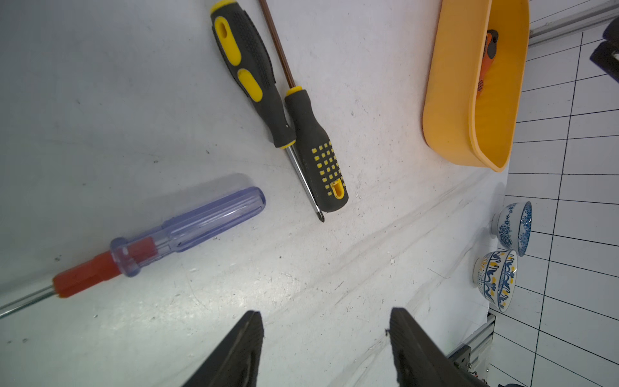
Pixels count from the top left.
The thick black-and-yellow screwdriver @ (248,66) right of the gripper?
Answer:
nope
How far should the end effector advance along its axis to be level with the thick black-and-yellow screwdriver @ (248,66), in centimetres? Reply in plain English.
Answer:
That'd be 8.4cm.
How far up or down in the gripper frame must the TCP shift to be aligned with the thick black-and-yellow screwdriver @ (248,66), in centimetres? Reply in plain English.
Answer:
Roughly 9.3cm up.
